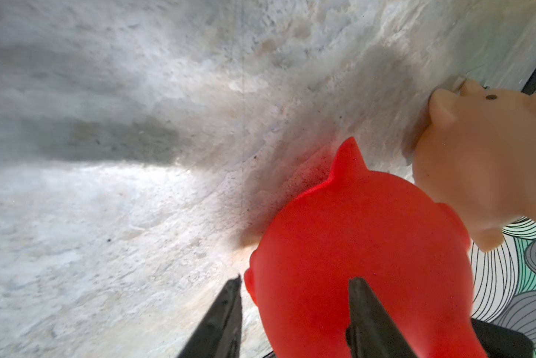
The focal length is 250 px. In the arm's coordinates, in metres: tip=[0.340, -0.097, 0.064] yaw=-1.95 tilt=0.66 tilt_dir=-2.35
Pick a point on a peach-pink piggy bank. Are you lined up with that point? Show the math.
Peach-pink piggy bank: at (494, 158)
Where the gripper would land if lowered straight down: (233, 191)
Gap right in the picture ~ 0.171 m
Gap up in the picture ~ -0.023 m (measured in the arm's xy plane; from this camera angle, the point appears above the landing spot)
Picture right, in the arm's axes = (cos(yaw), sin(yaw)) = (cos(-1.95), sin(-1.95)) = (-0.370, -0.929)
Picture up, in the arm's axes = (-sin(yaw), cos(yaw)) = (0.929, -0.370)
Move = gap right * picture right + gap up * picture up = 0.171 * (-0.370, -0.929) + (-0.023) * (0.929, -0.370) = (-0.085, -0.150) m
New position = tip + move = (0.340, -0.097) + (-0.085, -0.150) = (0.255, -0.247) m
Length of the move = sqrt((-0.085)**2 + (-0.150)**2) = 0.172 m
Lined up (within 0.02 m)? 0.172 >= 0.02, so no
